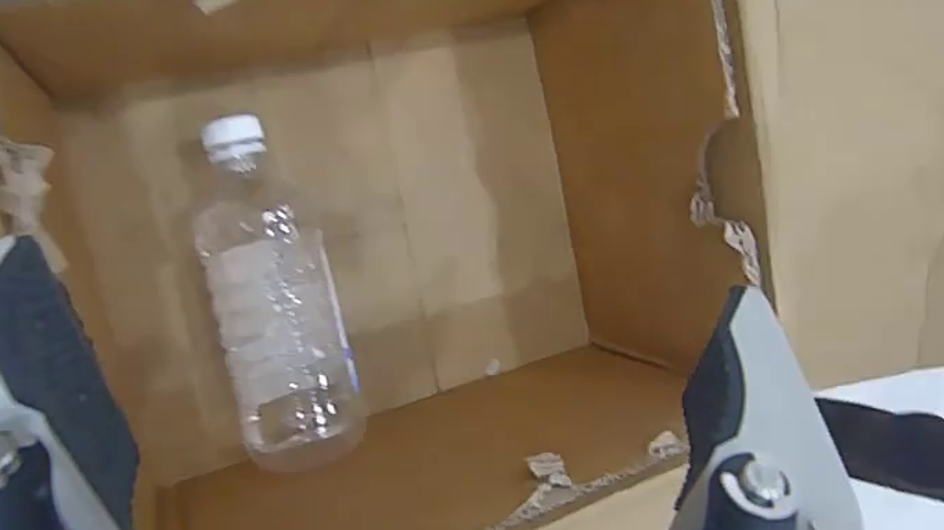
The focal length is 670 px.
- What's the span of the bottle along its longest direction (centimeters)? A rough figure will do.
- 18 cm end to end.
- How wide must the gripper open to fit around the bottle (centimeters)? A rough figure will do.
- Something like 6 cm.
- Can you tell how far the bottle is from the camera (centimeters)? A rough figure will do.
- Its depth is about 33 cm.
